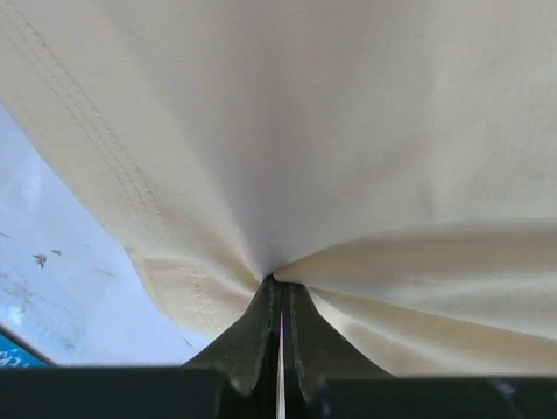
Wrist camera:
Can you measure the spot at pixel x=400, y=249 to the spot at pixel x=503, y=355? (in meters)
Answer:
Estimated: 0.055 meters.
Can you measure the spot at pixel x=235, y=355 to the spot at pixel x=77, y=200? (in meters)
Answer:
Estimated: 0.099 meters.
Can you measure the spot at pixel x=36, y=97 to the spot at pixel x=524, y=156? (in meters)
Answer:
Estimated: 0.122 meters.
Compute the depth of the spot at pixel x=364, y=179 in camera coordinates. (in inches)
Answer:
Somewhere near 4.3 inches.
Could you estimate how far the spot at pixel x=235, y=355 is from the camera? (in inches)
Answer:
3.3 inches from the camera.
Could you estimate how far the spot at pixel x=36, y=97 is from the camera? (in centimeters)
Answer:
It's 12.5 centimeters away.
